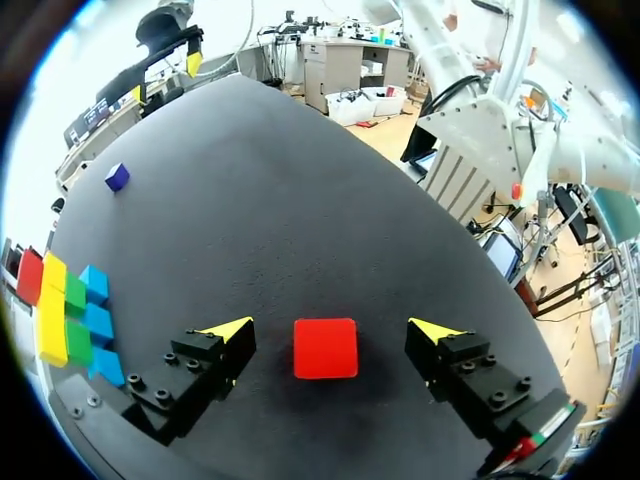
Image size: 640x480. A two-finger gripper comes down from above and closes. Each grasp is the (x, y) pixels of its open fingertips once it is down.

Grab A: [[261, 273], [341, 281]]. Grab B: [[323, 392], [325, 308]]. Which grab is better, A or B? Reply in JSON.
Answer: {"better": "B", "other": "misses"}

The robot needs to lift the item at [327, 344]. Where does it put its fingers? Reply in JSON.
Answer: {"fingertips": [[281, 349], [370, 348]]}

